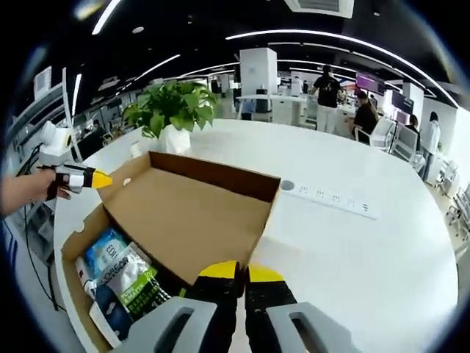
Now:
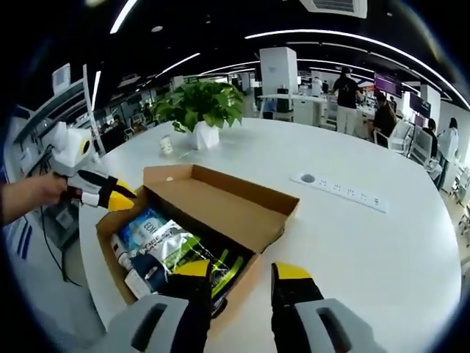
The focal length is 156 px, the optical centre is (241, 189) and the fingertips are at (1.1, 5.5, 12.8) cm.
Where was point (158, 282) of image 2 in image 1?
[118, 320]
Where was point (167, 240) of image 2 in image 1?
[124, 271]
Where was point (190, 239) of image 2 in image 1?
[147, 270]
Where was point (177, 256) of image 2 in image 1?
[133, 291]
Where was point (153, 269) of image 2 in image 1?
[112, 305]
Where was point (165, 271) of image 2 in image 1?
[123, 308]
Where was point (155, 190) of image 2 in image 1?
[110, 210]
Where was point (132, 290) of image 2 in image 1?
[97, 325]
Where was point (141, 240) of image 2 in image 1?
[103, 267]
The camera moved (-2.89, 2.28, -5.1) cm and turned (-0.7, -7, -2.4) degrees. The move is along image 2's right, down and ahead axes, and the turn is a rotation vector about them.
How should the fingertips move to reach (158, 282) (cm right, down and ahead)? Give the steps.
Match in image 1: (118, 320)
Lens distortion: too large to triangulate
Estimated depth ≈ 15.5 cm
Right of the camera ≈ -10.6 cm
Down from the camera ≈ 12.0 cm
Offset = (right, down, depth) - fingertips = (-10.6, 12.0, 15.5) - (1.1, 5.5, 12.8) = (-11.7, 6.5, 2.7) cm
Between the fingers? no
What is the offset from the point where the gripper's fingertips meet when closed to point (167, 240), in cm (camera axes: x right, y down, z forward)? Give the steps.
Match in image 1: (124, 271)
Lens distortion: too large to triangulate
Estimated depth ≈ 21.7 cm
Right of the camera ≈ -11.7 cm
Down from the camera ≈ 8.1 cm
Offset = (right, down, depth) - fingertips = (-11.7, 8.1, 21.7) - (1.1, 5.5, 12.8) = (-12.8, 2.6, 8.9) cm
Between the fingers? no
